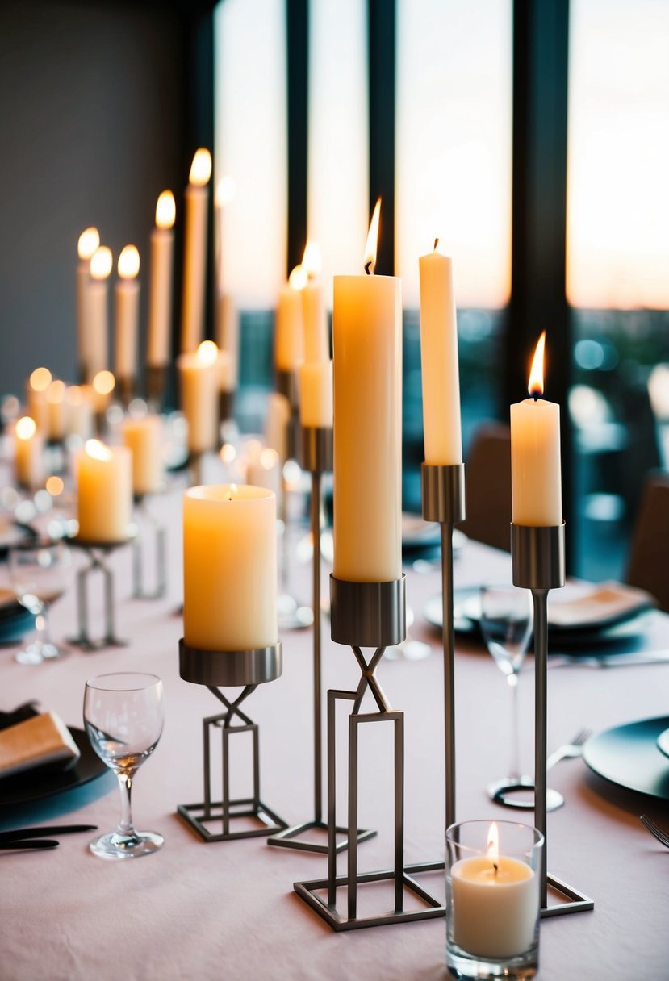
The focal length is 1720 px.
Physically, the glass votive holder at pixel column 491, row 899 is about 0.1 m in length.
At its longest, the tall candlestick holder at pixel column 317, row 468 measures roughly 0.3 m.
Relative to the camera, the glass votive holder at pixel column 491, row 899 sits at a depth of 1.0 m.
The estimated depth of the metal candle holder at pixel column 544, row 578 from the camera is 1.1 m.
